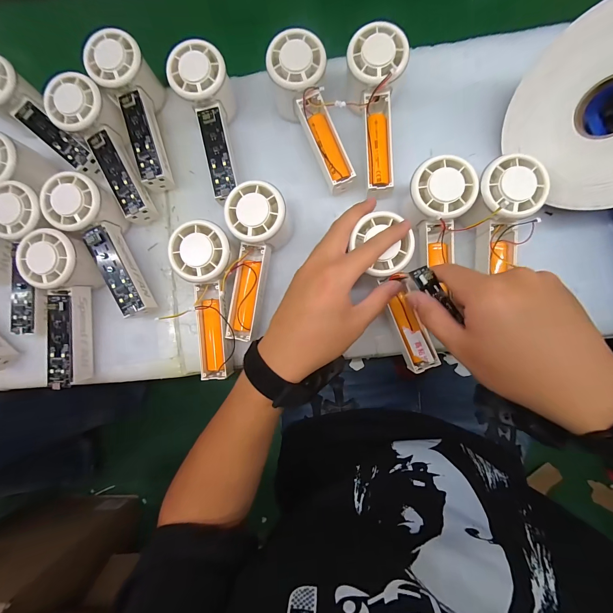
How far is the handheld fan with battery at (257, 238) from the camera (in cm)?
30.7
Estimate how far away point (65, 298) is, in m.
0.275
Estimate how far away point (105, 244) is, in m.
0.288
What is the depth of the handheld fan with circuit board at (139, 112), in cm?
32.0
